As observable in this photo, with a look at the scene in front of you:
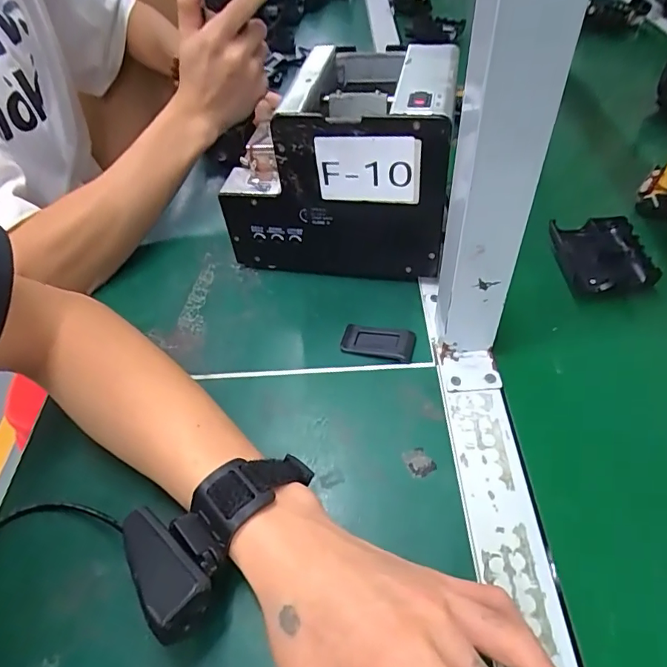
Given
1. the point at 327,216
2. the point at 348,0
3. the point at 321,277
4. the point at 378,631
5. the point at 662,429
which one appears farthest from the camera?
the point at 348,0

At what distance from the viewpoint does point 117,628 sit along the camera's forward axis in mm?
274

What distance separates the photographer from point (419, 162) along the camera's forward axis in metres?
0.353

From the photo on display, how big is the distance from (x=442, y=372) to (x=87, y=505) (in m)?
0.257

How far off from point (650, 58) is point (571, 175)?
0.344 metres

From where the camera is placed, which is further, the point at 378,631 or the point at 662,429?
the point at 662,429

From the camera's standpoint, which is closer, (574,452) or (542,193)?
(574,452)

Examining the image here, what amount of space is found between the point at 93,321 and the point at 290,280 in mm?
170

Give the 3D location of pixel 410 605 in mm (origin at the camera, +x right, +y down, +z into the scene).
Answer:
(34, 120, 220)

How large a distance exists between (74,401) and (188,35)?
0.351 meters

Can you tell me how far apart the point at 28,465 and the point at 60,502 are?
1.50 inches

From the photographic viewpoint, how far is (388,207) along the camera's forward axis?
1.258 ft

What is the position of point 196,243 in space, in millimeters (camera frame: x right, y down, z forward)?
(-136, -89, 494)

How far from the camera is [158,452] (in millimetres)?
295

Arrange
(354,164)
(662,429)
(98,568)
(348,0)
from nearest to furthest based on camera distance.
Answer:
(98,568)
(354,164)
(662,429)
(348,0)

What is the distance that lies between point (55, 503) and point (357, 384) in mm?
215

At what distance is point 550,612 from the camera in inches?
10.56

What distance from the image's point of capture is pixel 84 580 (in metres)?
0.292

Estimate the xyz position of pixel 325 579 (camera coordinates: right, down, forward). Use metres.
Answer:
(-0.004, 0.115, 0.232)

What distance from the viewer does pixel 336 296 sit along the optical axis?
43.1 cm

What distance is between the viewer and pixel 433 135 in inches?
13.29

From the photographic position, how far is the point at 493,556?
28.6 cm

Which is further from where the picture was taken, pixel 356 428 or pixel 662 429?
pixel 662 429
